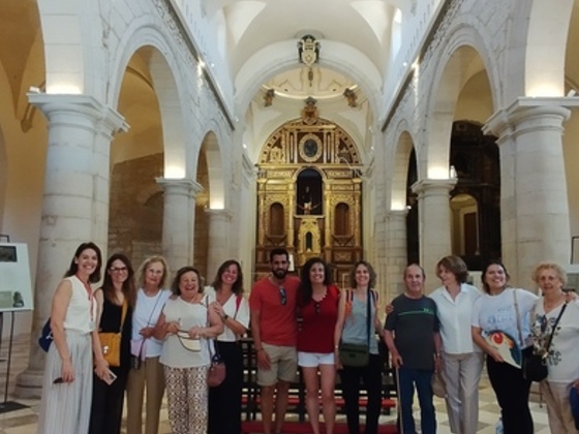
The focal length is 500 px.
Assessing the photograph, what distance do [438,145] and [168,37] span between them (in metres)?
5.56

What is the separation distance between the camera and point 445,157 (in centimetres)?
1003

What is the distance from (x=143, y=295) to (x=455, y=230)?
17283 mm

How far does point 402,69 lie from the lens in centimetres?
1302

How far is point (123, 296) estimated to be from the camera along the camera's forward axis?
3.51 metres

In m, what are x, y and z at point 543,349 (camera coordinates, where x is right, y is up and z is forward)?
(1.59, -0.83, 3.08)

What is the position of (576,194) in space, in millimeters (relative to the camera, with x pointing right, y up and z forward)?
(5983, 464, 10228)

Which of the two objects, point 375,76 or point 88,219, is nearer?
point 88,219

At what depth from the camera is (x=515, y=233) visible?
5.90m

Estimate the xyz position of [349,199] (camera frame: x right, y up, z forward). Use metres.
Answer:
(3.01, 0.84, 24.88)

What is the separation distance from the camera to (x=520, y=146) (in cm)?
576

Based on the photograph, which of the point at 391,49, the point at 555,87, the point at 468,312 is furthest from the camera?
the point at 391,49

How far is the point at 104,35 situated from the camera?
249 inches

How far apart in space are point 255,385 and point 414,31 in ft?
32.5

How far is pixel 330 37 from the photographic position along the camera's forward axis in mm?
17123

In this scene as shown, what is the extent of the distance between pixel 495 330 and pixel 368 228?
20.5m

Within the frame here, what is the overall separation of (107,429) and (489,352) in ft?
8.59

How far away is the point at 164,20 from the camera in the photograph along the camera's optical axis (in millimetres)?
9143

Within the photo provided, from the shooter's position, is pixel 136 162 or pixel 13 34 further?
pixel 136 162

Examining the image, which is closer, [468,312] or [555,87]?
[468,312]

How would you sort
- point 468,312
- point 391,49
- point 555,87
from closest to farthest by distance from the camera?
point 468,312
point 555,87
point 391,49

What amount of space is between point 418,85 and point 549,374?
30.3 feet

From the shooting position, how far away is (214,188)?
15056 mm
